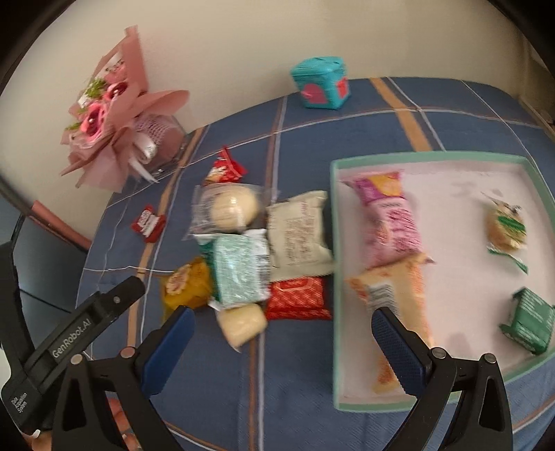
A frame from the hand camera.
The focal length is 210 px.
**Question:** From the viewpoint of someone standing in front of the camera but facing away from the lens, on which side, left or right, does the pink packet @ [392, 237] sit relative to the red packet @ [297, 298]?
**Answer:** right

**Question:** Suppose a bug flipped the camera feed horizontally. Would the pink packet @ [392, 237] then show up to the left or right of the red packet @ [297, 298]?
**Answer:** left

